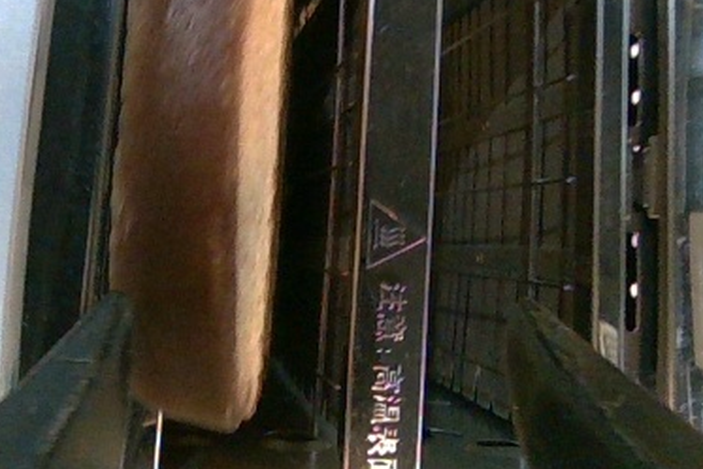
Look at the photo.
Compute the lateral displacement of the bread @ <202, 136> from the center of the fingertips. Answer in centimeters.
Left by 1.7 cm.
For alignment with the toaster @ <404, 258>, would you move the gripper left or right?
Right.
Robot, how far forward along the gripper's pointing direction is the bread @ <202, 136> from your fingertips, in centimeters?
2.4 cm.
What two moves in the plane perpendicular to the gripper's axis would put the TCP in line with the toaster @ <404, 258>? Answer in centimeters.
Right by 2.2 cm and down by 2.8 cm.
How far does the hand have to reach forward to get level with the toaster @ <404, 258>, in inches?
1.9 in.
